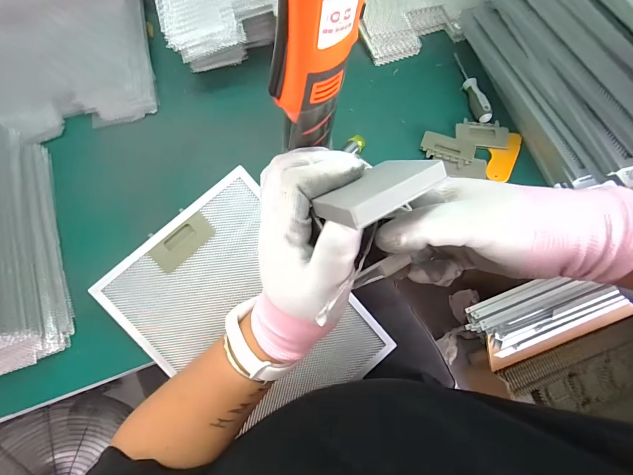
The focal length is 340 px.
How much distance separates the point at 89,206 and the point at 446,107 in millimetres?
674

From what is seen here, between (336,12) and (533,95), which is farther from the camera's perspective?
(533,95)

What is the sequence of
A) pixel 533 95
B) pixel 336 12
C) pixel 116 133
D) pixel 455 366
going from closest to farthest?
pixel 336 12 → pixel 533 95 → pixel 116 133 → pixel 455 366

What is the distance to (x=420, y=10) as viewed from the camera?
0.642 m

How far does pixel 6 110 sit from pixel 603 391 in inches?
53.81

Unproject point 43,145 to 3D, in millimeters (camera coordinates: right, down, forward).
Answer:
(-457, -153, 564)

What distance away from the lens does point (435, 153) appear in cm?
54.9

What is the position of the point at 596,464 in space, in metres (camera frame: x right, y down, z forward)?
(0.160, 0.130, 0.193)

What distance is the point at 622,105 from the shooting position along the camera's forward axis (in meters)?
0.370

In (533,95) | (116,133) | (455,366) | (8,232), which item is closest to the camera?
(8,232)

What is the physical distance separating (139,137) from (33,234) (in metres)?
0.251

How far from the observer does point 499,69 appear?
542mm

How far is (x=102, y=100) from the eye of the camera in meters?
0.562

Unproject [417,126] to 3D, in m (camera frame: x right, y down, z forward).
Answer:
(0.174, -0.192, 0.584)

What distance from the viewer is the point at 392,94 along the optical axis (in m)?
0.609

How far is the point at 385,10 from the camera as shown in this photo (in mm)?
631

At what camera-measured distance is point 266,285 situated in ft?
0.750

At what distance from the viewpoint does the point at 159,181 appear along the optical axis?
678mm

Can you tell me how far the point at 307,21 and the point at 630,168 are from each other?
1.442 ft

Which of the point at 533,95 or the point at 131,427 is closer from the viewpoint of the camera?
the point at 131,427

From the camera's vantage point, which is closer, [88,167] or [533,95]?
[533,95]

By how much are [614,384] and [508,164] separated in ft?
2.271

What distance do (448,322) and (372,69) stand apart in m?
0.926
